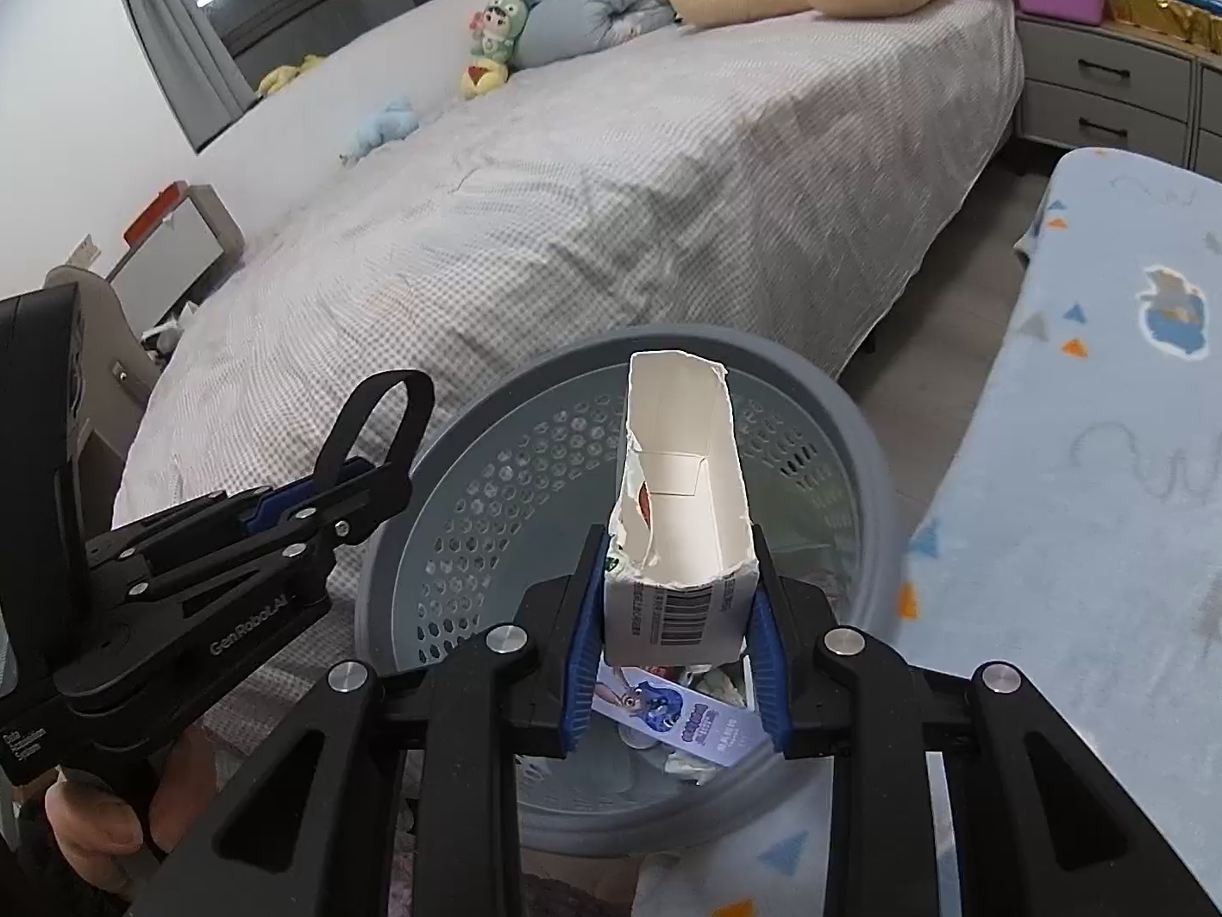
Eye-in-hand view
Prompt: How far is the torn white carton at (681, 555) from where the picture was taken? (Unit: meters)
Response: approximately 0.096 meters

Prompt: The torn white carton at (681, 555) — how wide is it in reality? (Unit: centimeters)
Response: approximately 2.7 centimeters

